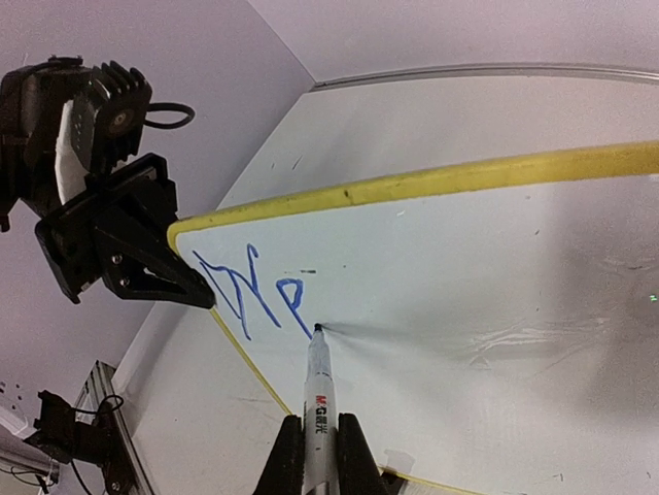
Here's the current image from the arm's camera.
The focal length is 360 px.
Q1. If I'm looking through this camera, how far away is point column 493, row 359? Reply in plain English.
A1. Approximately 10.4 cm.

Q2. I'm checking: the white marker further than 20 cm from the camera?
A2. nope

